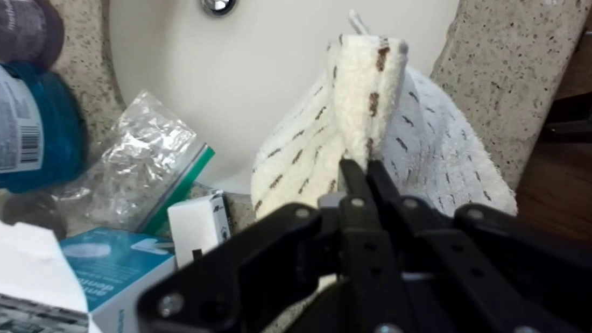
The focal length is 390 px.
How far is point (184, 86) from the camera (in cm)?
41.1
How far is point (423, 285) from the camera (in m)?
0.09
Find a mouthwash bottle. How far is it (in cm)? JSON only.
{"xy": [13, 136], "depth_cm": 32.3}
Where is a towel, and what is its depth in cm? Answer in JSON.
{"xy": [374, 112], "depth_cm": 16.1}
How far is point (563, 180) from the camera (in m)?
1.10
